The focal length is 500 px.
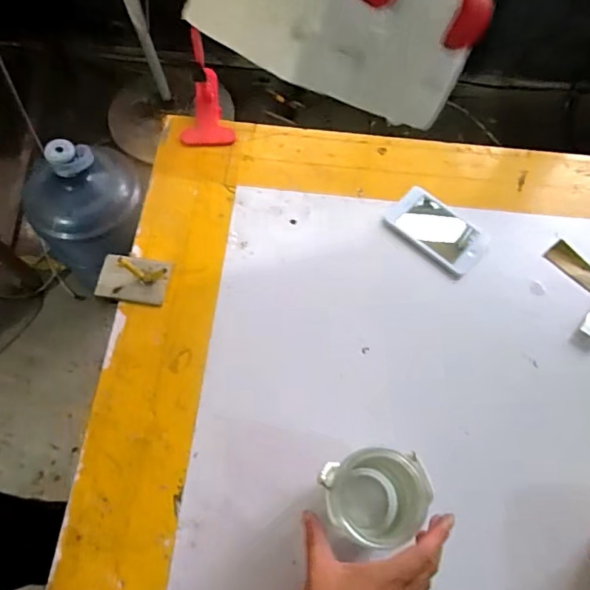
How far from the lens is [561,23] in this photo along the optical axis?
1.457 m

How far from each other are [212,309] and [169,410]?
12.3 cm

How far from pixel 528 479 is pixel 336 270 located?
1.015ft

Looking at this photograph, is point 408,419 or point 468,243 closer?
point 408,419

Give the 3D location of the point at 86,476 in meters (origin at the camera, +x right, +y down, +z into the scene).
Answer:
(-0.208, 0.181, 0.503)

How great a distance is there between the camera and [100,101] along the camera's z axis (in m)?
1.531

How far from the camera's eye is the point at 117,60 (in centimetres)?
163.6

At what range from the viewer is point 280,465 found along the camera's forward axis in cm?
52.5

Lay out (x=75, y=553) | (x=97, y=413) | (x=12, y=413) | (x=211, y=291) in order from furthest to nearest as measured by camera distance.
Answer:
1. (x=12, y=413)
2. (x=211, y=291)
3. (x=97, y=413)
4. (x=75, y=553)

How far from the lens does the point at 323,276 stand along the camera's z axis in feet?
2.020

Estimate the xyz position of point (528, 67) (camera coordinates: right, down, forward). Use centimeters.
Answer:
(73.7, -71.9, 159.5)

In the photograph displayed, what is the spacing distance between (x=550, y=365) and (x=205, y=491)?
1.325ft

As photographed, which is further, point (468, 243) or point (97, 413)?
point (468, 243)

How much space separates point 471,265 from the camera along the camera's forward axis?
62.0 centimetres

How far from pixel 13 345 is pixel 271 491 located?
3.363 feet

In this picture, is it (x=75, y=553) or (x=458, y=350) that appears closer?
(x=75, y=553)

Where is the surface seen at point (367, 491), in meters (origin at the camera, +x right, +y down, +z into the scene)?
(0.071, 0.194, 0.497)

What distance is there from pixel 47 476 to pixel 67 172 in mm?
683

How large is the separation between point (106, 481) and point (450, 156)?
57.9 cm

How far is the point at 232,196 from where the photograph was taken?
25.74 inches

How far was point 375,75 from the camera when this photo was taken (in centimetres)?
17.1

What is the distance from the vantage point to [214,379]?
0.556m

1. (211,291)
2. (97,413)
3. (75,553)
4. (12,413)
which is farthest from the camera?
(12,413)
